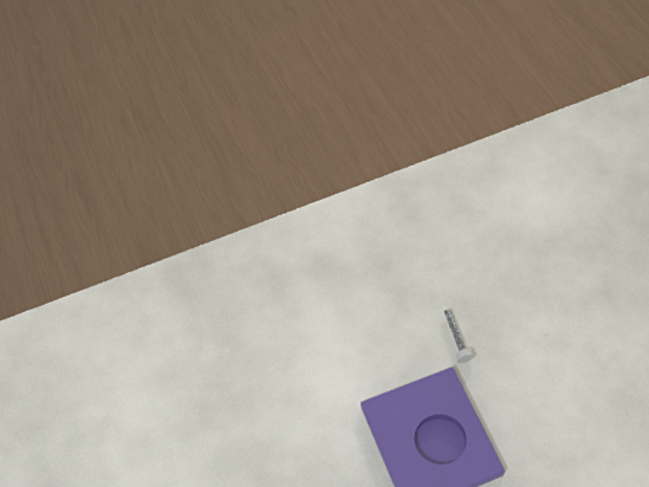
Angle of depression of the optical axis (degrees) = 55
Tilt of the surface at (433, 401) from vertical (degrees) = 90
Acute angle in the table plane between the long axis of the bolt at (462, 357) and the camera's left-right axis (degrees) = 76
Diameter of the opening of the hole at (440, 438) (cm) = 2.6
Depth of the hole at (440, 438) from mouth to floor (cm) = 0.7
